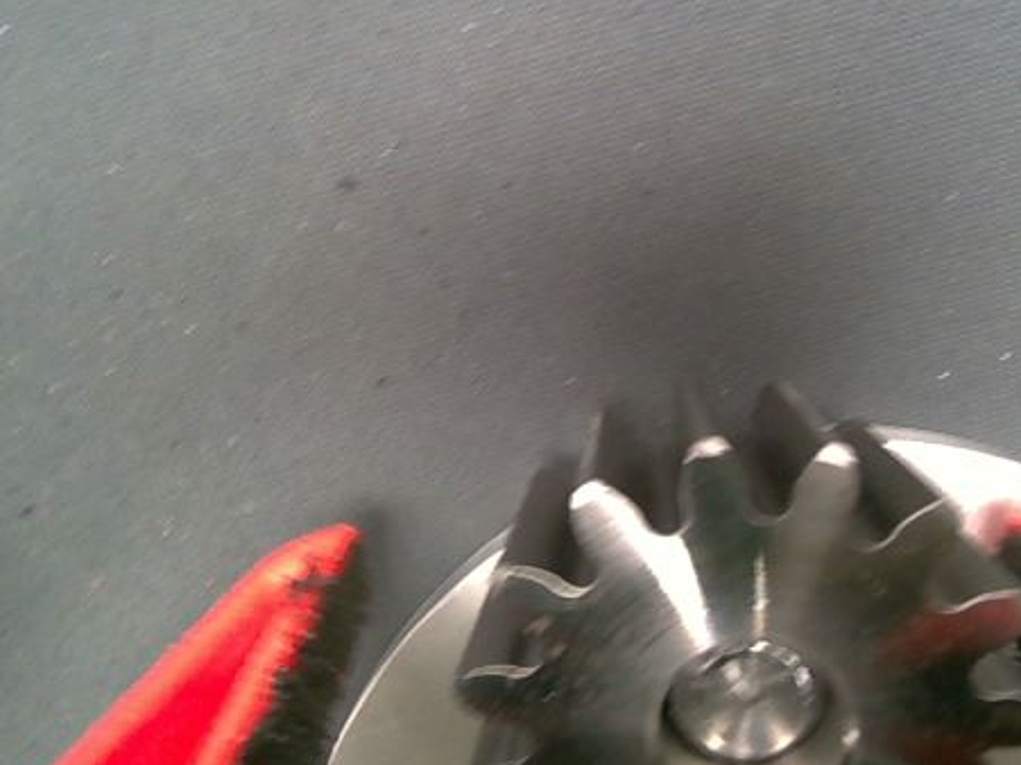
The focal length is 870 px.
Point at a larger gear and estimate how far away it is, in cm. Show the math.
Position in the image: (745, 668)
Edge pixels: (474, 635), (1017, 635)
Apparent size = 1017 - 474 = 543 px
Actual size: about 4.5 cm
Depth = focal length * actual size / apparent size = 870 * 4.5 / 543 = 7.2 cm
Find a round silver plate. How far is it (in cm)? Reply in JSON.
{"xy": [417, 745], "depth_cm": 10.9}
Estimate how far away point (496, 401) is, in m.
0.11
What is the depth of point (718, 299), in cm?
10.7
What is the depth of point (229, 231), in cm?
10.4
